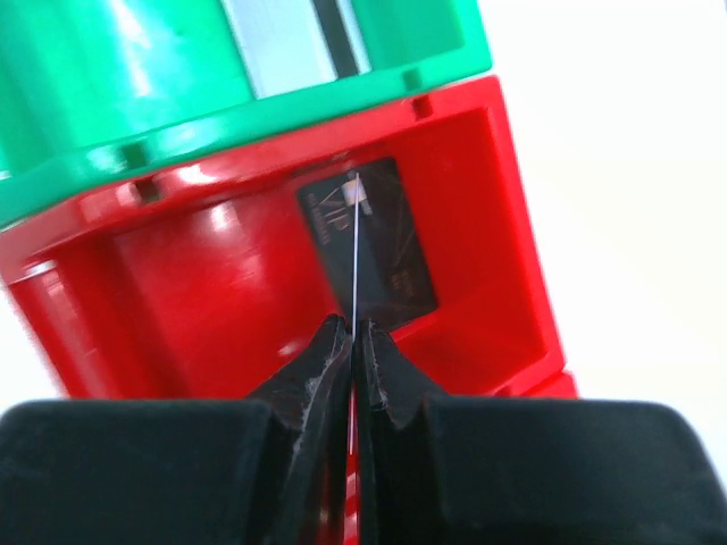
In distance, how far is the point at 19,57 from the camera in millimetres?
169

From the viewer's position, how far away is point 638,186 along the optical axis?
31.0cm

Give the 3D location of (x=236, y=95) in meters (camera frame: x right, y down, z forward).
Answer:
(-0.055, -0.077, 0.198)

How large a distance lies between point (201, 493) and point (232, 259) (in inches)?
7.20

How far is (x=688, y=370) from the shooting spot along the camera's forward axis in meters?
0.35

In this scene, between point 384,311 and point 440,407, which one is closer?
point 440,407

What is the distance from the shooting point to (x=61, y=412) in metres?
0.03

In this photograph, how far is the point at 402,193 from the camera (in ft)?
0.76

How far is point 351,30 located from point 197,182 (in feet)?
0.41

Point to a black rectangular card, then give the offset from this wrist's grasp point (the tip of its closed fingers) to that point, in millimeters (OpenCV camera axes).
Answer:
(386, 249), offset (16, -29, 82)

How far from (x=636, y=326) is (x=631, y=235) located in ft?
0.22

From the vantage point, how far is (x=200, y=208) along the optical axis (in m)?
0.20

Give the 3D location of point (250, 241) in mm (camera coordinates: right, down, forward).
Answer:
(-51, -13, 206)

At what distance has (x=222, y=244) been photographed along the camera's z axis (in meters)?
0.20

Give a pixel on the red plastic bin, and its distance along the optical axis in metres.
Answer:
(170,273), 0.194 metres

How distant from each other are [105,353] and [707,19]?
1.425 feet

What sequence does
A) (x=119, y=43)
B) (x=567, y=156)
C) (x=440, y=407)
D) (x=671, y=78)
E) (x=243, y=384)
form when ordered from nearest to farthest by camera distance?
(x=440, y=407), (x=119, y=43), (x=243, y=384), (x=567, y=156), (x=671, y=78)

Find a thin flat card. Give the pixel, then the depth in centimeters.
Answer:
(356, 261), 22.5 centimeters

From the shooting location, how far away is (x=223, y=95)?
0.20m
